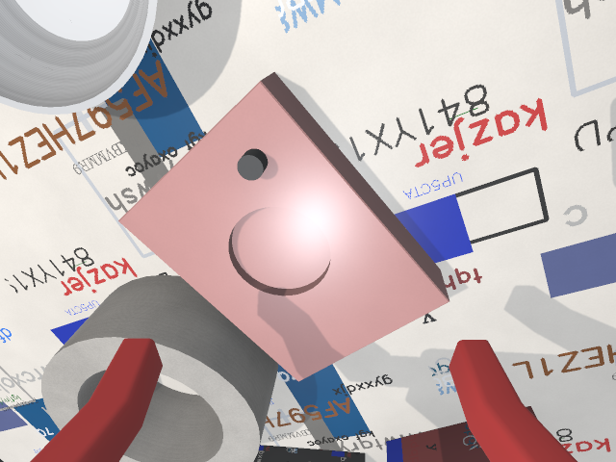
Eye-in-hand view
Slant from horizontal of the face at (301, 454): 90°
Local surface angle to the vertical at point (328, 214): 90°
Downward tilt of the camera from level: 61°
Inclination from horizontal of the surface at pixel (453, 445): 90°
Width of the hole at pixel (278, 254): 2 inches
